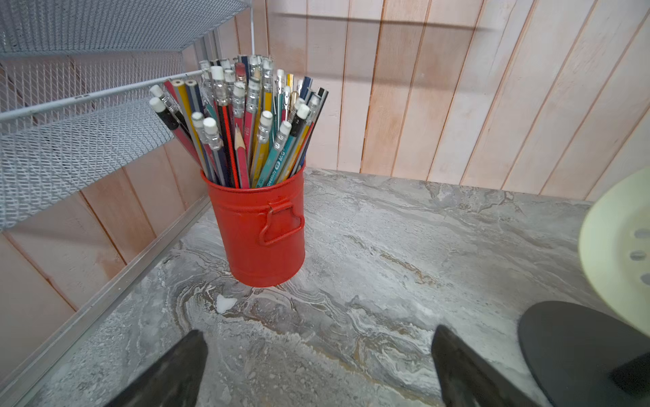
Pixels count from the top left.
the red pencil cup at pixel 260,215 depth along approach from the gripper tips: 10.3 centimeters
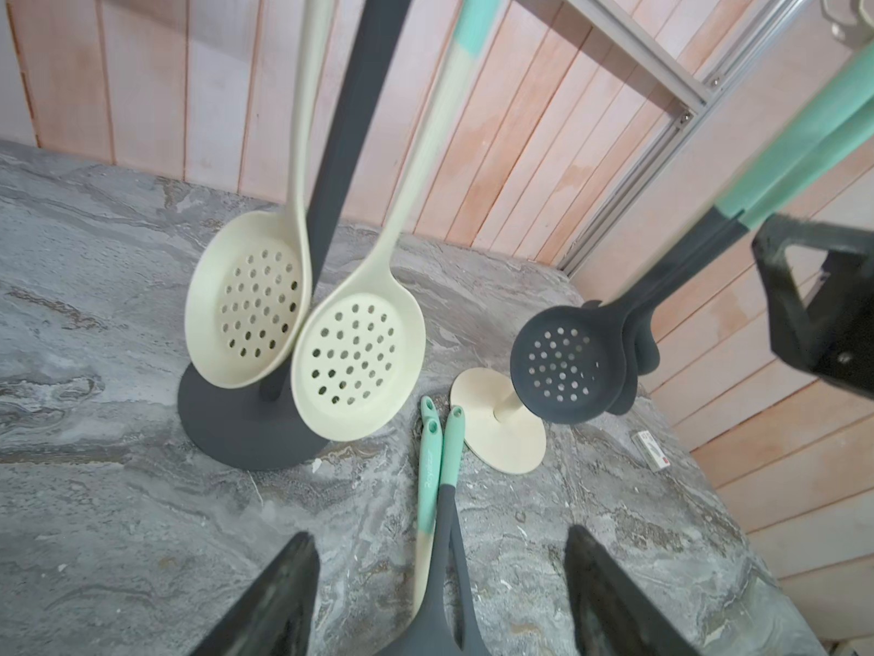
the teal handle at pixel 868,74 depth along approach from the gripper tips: 17.3 centimeters
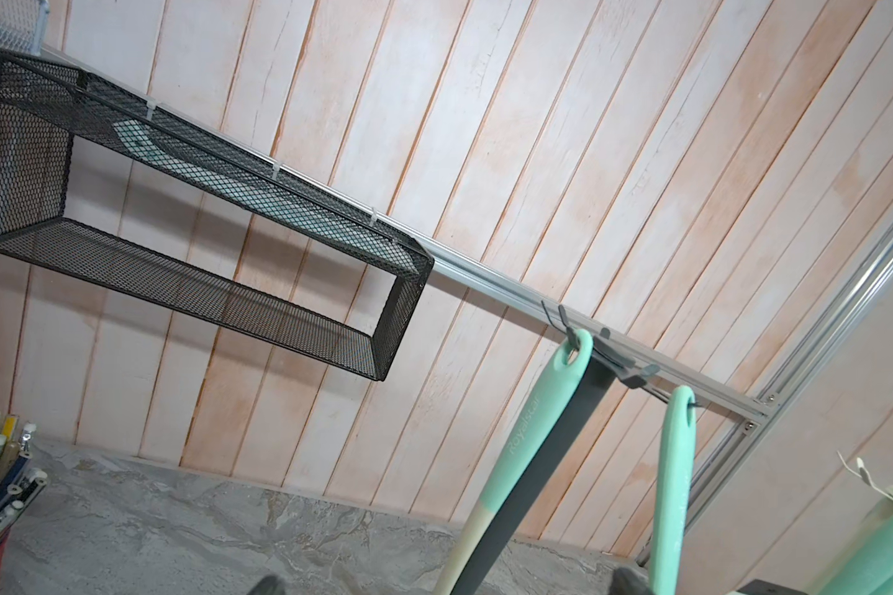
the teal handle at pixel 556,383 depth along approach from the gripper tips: 11.6 centimeters
